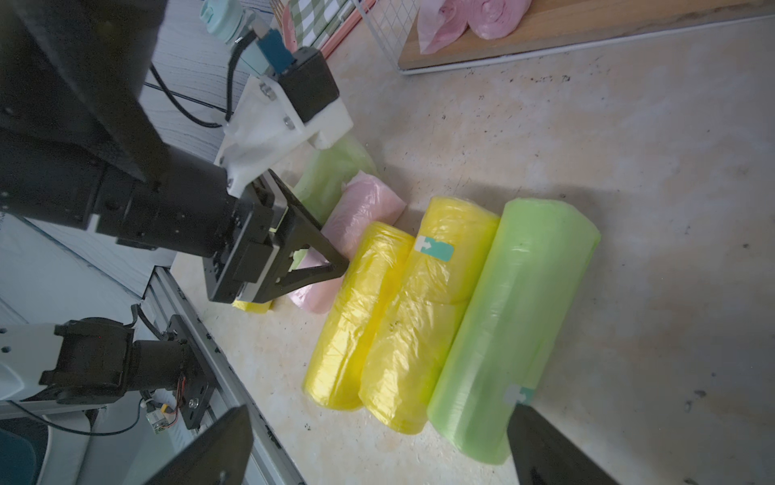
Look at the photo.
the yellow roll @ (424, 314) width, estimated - 4.3 cm.
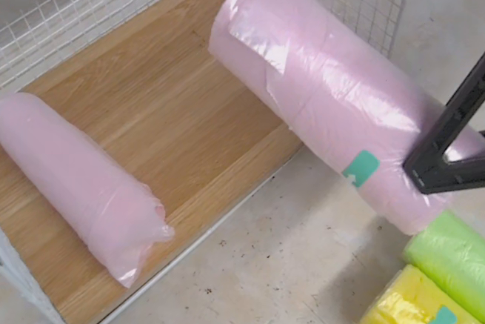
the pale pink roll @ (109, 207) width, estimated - 4.5 cm.
